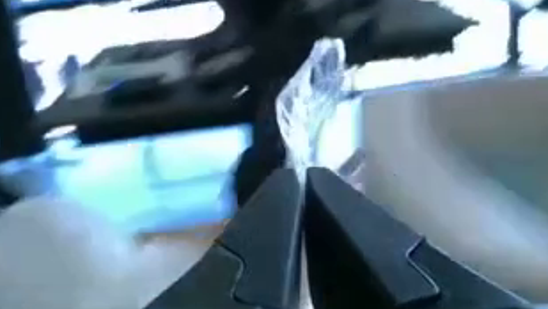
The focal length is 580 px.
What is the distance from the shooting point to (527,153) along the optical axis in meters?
0.315

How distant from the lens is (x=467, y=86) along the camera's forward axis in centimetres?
32.1

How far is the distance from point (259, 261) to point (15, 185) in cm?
61.3

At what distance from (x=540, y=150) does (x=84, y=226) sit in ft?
1.233

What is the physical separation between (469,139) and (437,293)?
26.7 cm

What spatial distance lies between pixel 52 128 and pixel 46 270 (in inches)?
19.69

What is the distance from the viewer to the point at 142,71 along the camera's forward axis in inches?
42.98

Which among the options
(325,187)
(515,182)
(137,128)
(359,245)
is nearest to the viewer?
(359,245)

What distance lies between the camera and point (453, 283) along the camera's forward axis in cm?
6.7

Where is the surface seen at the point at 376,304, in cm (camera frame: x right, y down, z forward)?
(1.1, 1.7, 6.7)

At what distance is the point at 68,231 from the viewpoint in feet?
1.664

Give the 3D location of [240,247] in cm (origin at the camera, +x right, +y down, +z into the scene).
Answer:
(-0.4, 1.2, 7.4)

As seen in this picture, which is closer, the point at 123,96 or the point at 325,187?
the point at 325,187

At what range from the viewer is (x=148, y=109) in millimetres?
944

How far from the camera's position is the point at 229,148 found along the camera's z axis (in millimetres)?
992

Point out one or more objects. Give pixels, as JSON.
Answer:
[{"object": "clear wrapper scrap", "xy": [309, 98]}]

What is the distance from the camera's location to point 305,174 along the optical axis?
102mm

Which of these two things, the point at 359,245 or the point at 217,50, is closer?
the point at 359,245
